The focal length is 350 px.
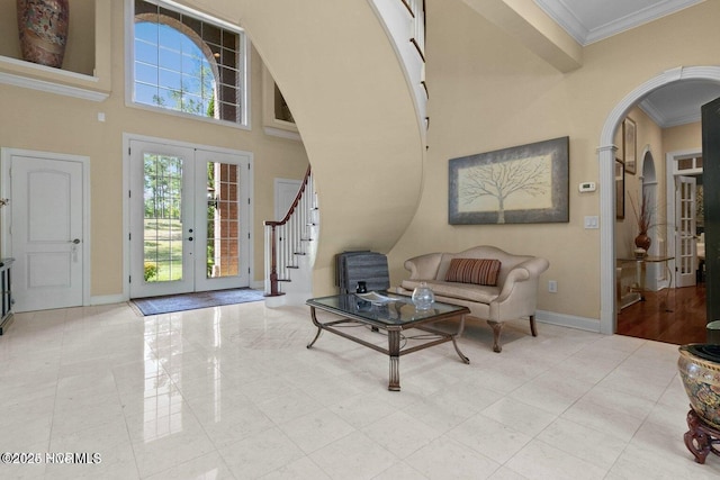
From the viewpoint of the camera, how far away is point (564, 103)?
380 centimetres

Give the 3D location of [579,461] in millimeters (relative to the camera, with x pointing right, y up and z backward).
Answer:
(976, -983, -1544)

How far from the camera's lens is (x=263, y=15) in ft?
8.99

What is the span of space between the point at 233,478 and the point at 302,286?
3.50m

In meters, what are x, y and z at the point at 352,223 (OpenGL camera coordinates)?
(-0.09, 0.21, -4.38)

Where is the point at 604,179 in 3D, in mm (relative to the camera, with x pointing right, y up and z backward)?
(2451, 609, -3486)

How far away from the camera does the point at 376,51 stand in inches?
107

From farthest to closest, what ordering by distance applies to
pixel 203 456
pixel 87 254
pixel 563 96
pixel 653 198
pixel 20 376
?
pixel 653 198
pixel 87 254
pixel 563 96
pixel 20 376
pixel 203 456

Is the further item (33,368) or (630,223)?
(630,223)

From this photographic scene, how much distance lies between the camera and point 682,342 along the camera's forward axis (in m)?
3.20

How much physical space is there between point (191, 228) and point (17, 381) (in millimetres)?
3548

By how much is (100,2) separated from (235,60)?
80.8 inches

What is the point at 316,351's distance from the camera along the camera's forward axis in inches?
118

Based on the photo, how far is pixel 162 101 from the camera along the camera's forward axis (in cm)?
550

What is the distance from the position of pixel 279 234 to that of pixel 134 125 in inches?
107

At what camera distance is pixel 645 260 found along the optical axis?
15.0ft

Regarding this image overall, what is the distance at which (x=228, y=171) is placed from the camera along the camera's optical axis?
20.1 feet

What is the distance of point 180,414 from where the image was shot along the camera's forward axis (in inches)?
76.3

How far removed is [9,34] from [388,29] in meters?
5.22

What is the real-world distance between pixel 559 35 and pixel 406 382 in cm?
348

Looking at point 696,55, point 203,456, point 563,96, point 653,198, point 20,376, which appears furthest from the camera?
point 653,198

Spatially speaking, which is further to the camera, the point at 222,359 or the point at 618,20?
the point at 618,20
